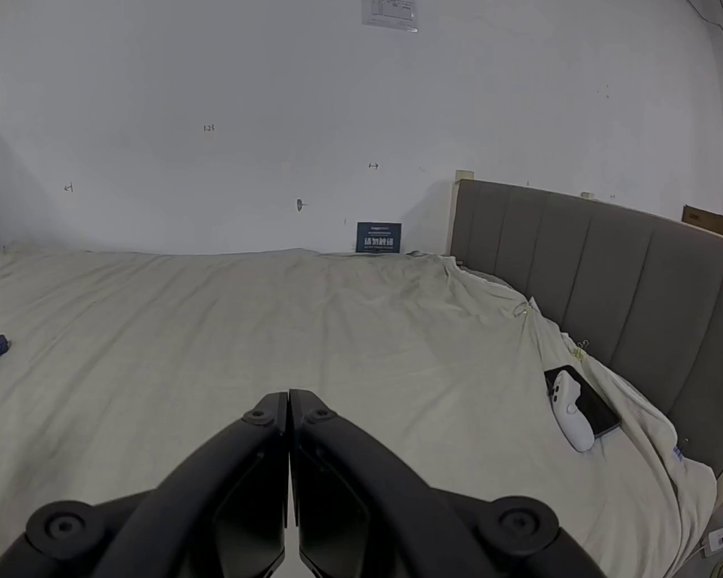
**Depth ordering question: the spot at pixel (365,394) in front of the spot at pixel (375,16) relative to the camera? Answer yes or no.**
Yes.

**How far from the camera would you say the spot at pixel (438,219) is? Report lengths in cm.**
126.5 cm.

**Compared with the spot at pixel (401,226), is the spot at pixel (347,264) farther from the camera? Answer yes or no.**
No.

**camera to the spot at pixel (170,495) distance pls
Report lengths in cm.**
4.9 cm.

**Could you work out the distance between the spot at pixel (231,218) and the spot at pixel (401,226)? Report lengths in cm.**
65.2 cm.

**Tell me the distance between the spot at pixel (365,394) and the spot at pixel (438,219). Report lengths in cm.**
95.8 cm.

**Does the spot at pixel (231,218) lie beyond 80 cm of the camera? Answer yes or no.**
Yes.

